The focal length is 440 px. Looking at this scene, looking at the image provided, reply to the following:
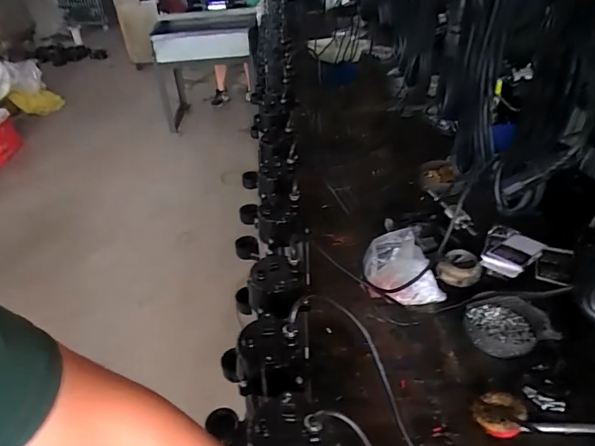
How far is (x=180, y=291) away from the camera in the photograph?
2341 mm

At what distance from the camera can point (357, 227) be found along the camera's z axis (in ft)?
3.731

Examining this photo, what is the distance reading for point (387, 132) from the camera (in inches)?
58.42

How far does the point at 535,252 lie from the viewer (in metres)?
1.041

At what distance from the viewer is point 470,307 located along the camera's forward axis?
91.8 centimetres

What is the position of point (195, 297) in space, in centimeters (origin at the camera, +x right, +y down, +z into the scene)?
(-54.5, 39.8, 231.5)

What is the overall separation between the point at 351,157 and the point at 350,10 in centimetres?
144.2

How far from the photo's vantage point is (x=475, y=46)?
693mm

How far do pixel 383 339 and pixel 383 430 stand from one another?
7.54 inches

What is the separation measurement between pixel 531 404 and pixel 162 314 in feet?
6.348

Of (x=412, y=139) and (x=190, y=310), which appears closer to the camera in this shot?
(x=412, y=139)

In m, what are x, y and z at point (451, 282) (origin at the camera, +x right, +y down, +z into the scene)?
(0.330, 0.129, 0.964)

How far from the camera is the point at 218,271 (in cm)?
232.3

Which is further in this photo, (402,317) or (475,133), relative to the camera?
(402,317)

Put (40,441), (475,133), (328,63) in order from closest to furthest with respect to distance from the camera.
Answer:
(40,441) → (475,133) → (328,63)

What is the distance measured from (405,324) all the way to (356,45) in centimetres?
176.2

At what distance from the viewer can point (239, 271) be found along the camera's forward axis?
91.34 inches

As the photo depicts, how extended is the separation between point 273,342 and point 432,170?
35.05 inches

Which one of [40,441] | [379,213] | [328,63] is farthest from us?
[328,63]

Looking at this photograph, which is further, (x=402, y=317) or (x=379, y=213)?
(x=379, y=213)

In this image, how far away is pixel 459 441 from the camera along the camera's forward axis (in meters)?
0.710

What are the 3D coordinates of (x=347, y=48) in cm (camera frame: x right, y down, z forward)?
(24.2, -84.7, 219.3)

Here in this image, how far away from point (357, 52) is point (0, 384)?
7.300 ft
